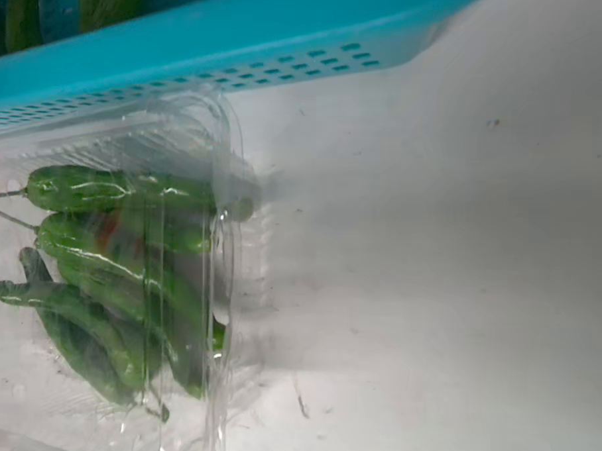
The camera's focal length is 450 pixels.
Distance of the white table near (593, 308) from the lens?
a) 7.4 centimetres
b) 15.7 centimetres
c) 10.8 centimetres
b

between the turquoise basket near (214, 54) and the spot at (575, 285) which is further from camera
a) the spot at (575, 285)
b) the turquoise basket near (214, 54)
a

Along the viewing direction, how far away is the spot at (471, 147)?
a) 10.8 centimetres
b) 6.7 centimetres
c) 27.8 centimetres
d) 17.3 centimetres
d

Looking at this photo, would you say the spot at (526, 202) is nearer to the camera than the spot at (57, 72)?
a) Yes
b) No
b

